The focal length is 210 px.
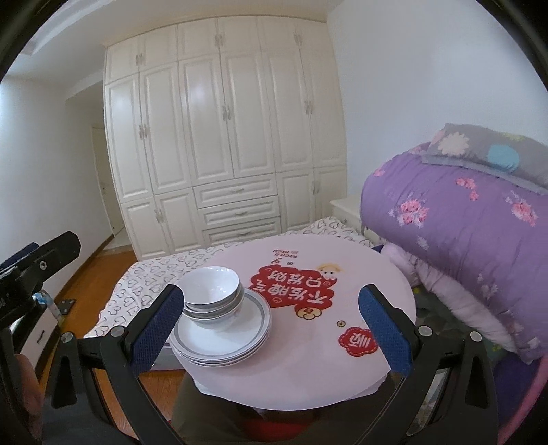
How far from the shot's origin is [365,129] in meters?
1.685

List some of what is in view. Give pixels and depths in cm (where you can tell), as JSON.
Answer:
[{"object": "bowls", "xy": [212, 288], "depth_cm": 37.0}, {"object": "folded purple quilt", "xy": [462, 233]}]

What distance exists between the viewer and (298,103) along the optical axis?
179.9cm

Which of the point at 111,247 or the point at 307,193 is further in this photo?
the point at 111,247

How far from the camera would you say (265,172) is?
199.8 cm

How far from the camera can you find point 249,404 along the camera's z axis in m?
0.236

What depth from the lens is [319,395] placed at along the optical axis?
9.39 inches

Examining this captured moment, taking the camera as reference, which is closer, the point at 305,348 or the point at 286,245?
the point at 305,348

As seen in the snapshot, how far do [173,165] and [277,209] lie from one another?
112.6 cm

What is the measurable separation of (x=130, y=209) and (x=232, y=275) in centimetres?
195.2

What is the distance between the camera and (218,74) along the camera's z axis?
1.526m

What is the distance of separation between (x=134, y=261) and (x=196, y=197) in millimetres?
1122

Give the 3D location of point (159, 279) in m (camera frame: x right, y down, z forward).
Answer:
(-0.757, 0.372, 1.271)

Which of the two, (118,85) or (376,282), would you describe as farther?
(118,85)

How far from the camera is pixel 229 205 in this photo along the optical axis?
2.031 metres

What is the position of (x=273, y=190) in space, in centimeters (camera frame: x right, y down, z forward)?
(3.9, -34.7, 208.4)

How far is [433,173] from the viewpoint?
1.774ft

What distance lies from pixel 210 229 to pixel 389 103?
2.004 metres
